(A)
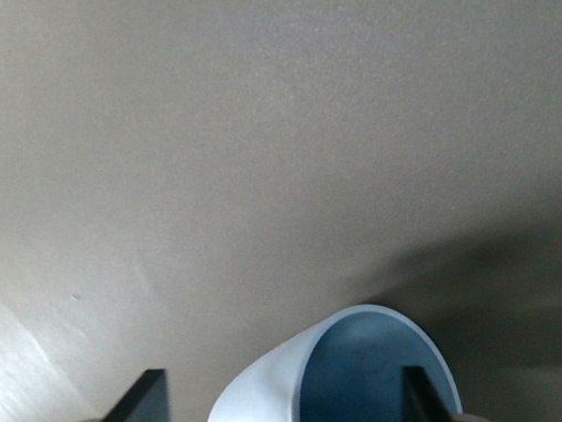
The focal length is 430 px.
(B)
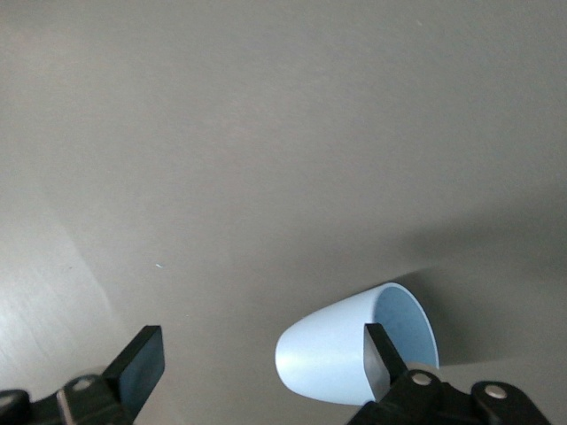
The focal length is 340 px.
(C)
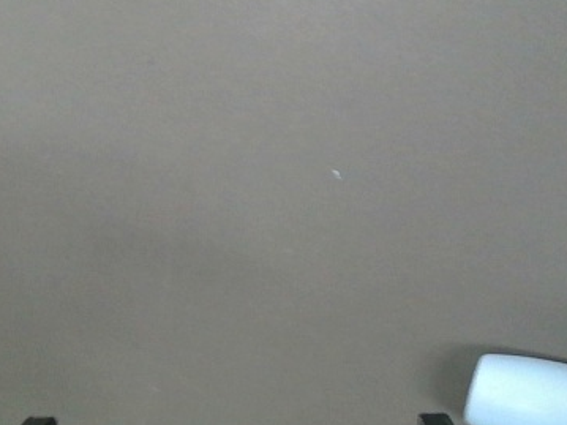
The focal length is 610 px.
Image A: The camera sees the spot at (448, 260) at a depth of 15.2 cm.
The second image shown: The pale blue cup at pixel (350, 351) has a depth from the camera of 21.0 cm.
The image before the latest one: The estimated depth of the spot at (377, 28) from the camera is 20.7 cm.
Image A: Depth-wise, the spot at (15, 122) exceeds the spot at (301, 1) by 13.1 cm.
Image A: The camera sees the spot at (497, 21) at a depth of 11.5 cm.
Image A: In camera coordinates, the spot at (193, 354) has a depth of 28.2 cm.
